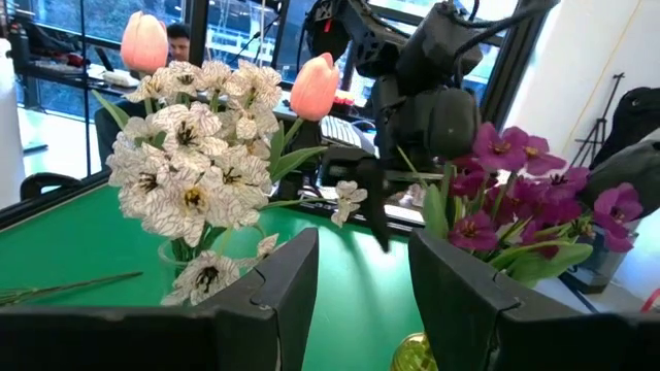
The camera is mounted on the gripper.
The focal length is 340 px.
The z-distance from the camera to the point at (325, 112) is 0.262 metres.
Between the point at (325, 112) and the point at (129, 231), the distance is 0.473 metres.
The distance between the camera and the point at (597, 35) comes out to 2.628 metres.
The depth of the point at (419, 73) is 0.319 metres.
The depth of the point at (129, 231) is 0.564 metres.
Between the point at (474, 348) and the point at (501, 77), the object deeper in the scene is the point at (501, 77).
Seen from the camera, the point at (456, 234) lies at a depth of 0.215 metres.
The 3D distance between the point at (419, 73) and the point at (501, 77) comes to 0.401 metres.
